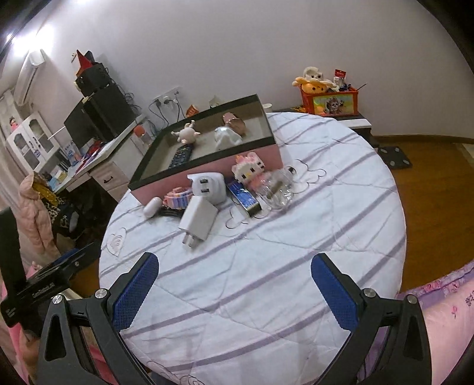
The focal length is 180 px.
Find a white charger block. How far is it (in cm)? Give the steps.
Position in the image: (200, 215)
Edges: (187, 244), (206, 200)
Size in pixels = sqrt((206 - 187)^2 + (244 - 200)^2) = 48 px
Physical size ≈ 6.4 cm
Distance from the camera = focal length * physical size / size in pixels = 180 * 6.4 / 48 = 24.0 cm
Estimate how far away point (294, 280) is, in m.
0.164
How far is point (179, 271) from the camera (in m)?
0.218
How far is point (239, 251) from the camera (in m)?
0.210
